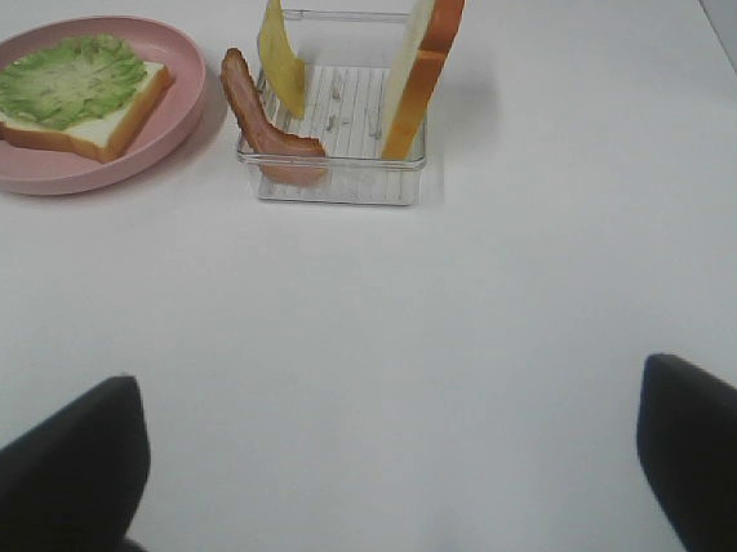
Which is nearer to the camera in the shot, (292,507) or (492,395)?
(292,507)

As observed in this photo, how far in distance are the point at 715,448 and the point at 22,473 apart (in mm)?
95

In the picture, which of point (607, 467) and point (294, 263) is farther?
point (294, 263)

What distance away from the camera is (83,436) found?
0.317 feet

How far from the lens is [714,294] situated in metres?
0.426

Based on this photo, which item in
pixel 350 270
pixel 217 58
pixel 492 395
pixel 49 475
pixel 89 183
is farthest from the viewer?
pixel 217 58

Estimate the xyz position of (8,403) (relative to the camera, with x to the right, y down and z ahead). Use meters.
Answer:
(-0.208, 0.073, 0.386)

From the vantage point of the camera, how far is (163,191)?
19.22 inches

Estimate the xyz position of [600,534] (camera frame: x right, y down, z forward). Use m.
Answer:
(0.119, 0.132, 0.337)

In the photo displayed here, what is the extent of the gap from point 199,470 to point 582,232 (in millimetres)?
297

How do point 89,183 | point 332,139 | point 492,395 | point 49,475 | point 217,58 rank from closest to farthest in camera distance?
point 49,475 < point 492,395 < point 89,183 < point 332,139 < point 217,58

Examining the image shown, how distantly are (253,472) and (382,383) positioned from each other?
3.45 inches

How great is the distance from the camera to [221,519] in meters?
0.345

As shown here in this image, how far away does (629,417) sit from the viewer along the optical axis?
0.374 metres

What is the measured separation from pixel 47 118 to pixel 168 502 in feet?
1.035

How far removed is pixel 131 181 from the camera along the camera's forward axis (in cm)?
49.5

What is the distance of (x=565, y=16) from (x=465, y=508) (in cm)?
49.7

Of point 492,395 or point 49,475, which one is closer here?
point 49,475

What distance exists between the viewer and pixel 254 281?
0.436m

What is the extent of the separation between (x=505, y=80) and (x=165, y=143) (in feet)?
0.972

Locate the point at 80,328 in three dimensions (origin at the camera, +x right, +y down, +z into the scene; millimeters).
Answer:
(-181, 33, 416)

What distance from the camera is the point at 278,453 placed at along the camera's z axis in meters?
0.365

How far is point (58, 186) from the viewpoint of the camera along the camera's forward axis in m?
0.463
